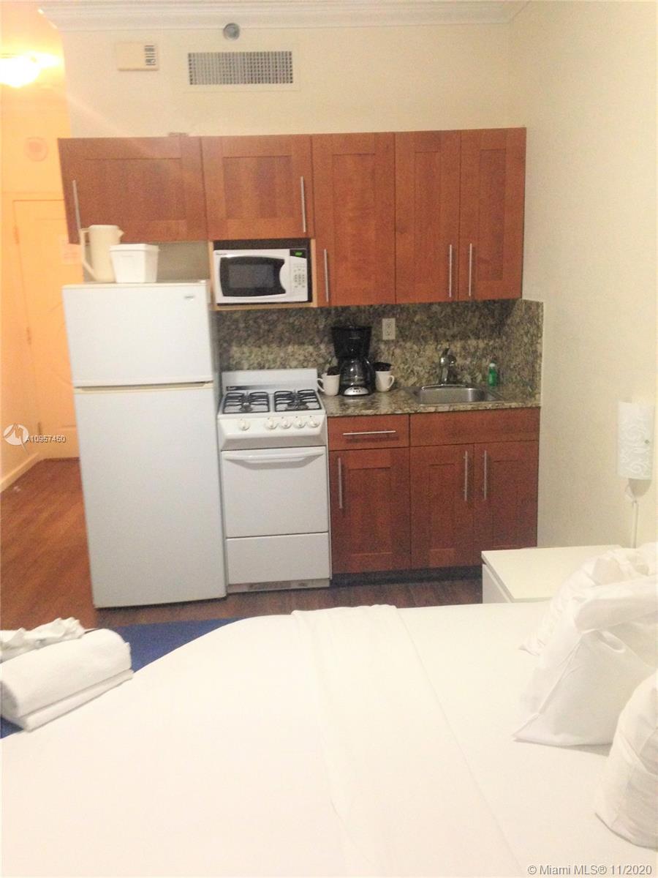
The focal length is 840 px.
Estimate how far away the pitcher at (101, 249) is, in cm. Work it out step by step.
Opposite edges: (101, 224), (101, 283)
Real size ≈ 25.8 cm
Apparent size = 283 - 224 = 59 px
Distance = focal length * real size / apparent size = 840 * 25.8 / 59 = 367.3 cm
